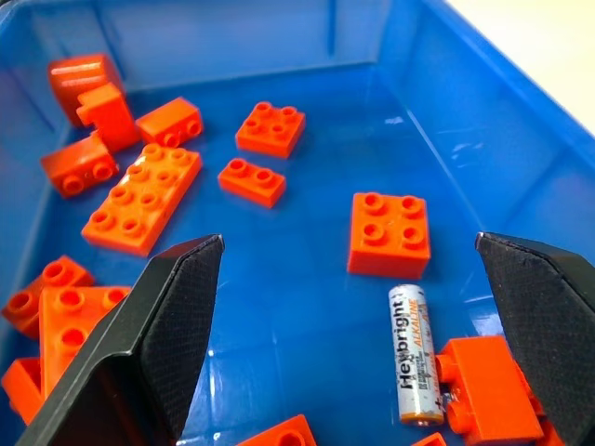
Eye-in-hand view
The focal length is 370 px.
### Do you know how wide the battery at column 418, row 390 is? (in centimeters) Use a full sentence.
A grasp on the battery at column 418, row 390 requires a jaw opening of about 1.4 cm.

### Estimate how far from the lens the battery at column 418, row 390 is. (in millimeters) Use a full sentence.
In this image, the depth of the battery at column 418, row 390 is roughly 127 mm.

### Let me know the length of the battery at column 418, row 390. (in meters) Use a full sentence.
The physical length of the battery at column 418, row 390 comes to roughly 0.052 m.

